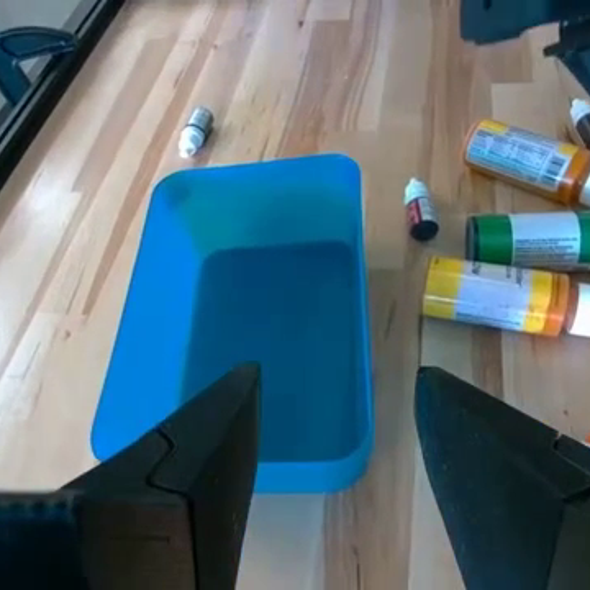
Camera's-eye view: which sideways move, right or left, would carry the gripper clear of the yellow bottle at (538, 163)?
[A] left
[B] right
[A] left
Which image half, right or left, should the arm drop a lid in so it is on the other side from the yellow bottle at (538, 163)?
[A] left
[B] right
[A] left
